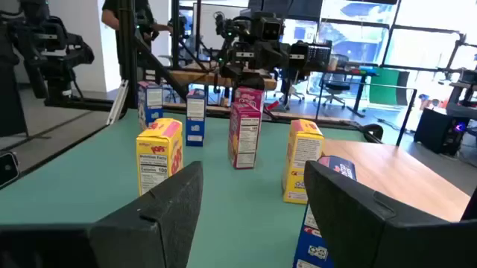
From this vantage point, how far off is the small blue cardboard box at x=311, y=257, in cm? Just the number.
25.1
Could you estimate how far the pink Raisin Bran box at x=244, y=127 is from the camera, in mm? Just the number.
456
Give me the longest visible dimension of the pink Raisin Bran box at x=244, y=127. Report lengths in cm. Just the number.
13.1
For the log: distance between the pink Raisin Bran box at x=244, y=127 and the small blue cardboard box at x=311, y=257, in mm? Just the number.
256
